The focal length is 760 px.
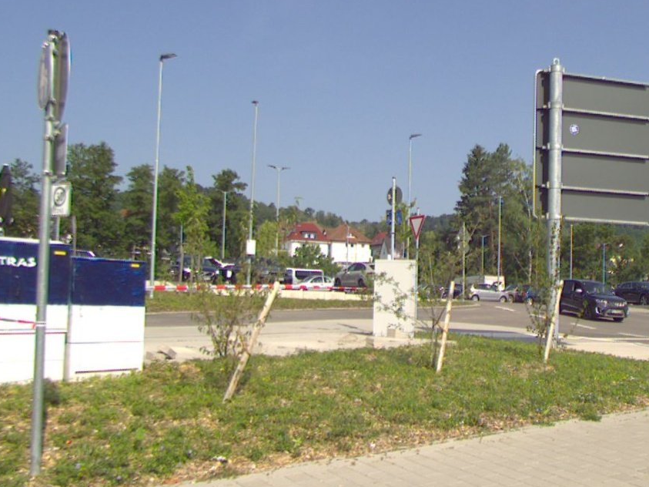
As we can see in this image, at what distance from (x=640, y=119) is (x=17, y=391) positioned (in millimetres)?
13250

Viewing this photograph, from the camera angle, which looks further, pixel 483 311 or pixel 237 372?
pixel 483 311

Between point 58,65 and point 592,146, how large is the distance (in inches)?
495

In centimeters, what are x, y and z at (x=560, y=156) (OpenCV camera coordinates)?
(472, -168, 1482)

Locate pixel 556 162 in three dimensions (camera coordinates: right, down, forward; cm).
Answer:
(461, -155, 1477)

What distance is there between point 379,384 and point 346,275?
106 ft

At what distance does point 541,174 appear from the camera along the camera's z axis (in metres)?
15.1

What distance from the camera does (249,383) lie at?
309 inches

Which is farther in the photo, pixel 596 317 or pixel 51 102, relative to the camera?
pixel 596 317

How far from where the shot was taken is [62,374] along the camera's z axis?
25.4 ft

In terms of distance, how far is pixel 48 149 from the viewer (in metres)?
5.02

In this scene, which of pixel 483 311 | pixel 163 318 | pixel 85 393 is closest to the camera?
pixel 85 393

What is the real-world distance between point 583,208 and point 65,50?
12286 millimetres

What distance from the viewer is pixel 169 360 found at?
30.7 feet

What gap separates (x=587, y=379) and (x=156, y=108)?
68.1 feet

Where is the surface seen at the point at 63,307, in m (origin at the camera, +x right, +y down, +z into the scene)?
(-2.50, 0.61, 7.77)

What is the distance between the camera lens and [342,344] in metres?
12.0

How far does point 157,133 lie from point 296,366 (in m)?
19.3

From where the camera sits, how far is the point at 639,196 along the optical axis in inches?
608

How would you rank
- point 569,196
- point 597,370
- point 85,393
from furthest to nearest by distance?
point 569,196
point 597,370
point 85,393

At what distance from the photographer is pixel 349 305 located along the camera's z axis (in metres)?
31.3

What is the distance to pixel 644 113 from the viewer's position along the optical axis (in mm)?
15510

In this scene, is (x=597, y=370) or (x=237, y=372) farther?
(x=597, y=370)
